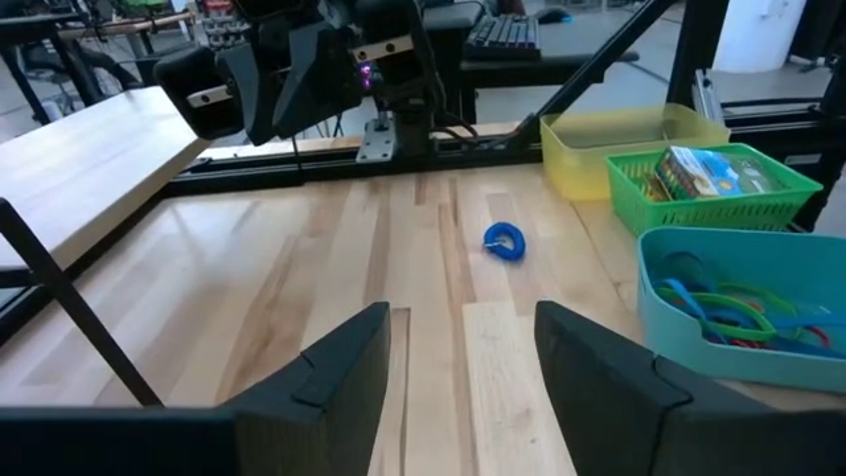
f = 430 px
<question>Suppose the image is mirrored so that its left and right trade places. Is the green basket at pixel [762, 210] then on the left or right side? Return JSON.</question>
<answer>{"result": "left"}</answer>
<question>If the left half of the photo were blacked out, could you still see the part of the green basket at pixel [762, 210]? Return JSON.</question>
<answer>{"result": "yes"}</answer>
